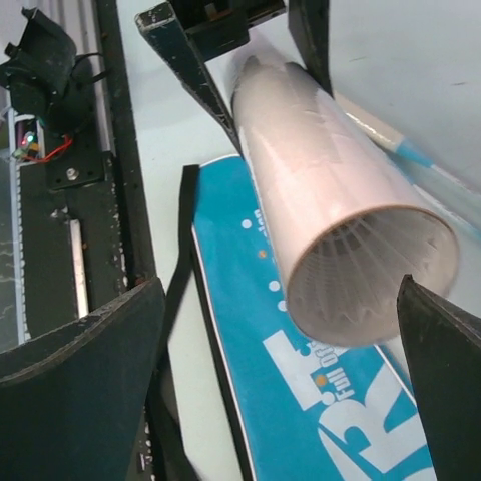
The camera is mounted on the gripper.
Project the fingertip-to-white feathered shuttlecock at pixel <367, 277> vector onto the approach axis: how long is it? Report lengths in metres.
=> around 0.022 m
Give me the side offset to the white feathered shuttlecock at pixel <367, 277>, measured from the fingertips. Report lengths in metres.
=> 0.037 m to the right
